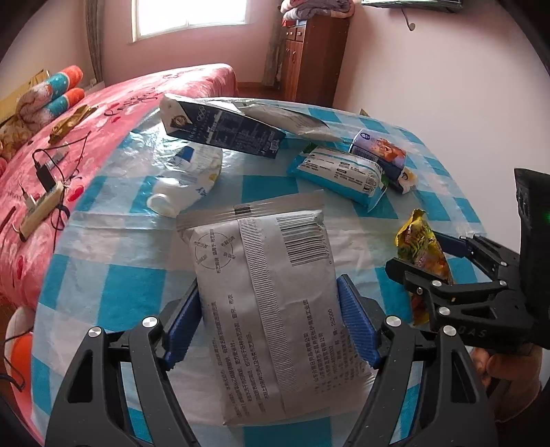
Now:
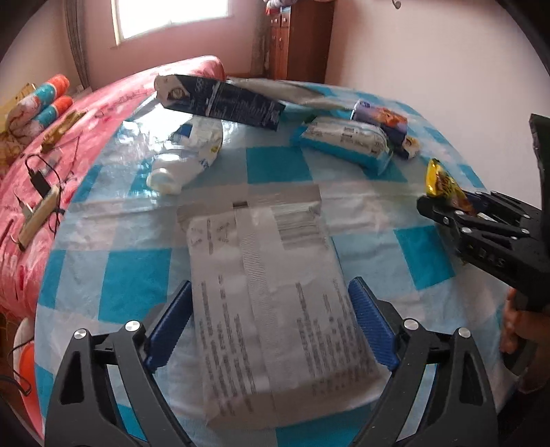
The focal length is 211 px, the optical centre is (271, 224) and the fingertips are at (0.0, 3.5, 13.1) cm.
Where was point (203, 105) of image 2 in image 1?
[204, 133]
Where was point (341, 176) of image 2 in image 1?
[332, 211]
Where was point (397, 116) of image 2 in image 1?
[396, 149]
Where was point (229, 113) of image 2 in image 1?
[229, 142]
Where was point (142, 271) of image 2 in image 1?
[137, 289]
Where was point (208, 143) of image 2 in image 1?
[206, 170]
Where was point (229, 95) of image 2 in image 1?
[230, 124]
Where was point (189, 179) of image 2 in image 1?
[187, 206]
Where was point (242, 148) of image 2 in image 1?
[240, 176]
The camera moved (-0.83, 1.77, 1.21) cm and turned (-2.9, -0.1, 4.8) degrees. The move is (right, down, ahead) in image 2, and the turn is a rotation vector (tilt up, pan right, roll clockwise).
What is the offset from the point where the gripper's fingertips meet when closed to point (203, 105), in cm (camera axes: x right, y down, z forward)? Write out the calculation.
Match in image 1: (204, 133)
Lens distortion: too large to triangulate
Estimated depth ≈ 15.3 cm
Right of the camera ≈ -5.9 cm
Down from the camera ≈ -10.2 cm
From the fingertips = (right, down, depth) − fingertips = (-5.9, -10.2, 15.3) − (0.0, 3.5, 13.1) = (-5.9, -13.7, 2.2) cm
Between the fingers? no
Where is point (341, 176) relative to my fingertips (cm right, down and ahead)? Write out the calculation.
Match in image 1: (332, 211)
Lens distortion: too large to triangulate
Estimated depth ≈ 18.6 cm
Right of the camera ≈ 6.5 cm
Down from the camera ≈ -4.5 cm
From the fingertips = (right, down, depth) − fingertips = (6.5, -4.5, 18.6) − (0.0, 3.5, 13.1) = (6.5, -8.0, 5.5) cm
Between the fingers? no
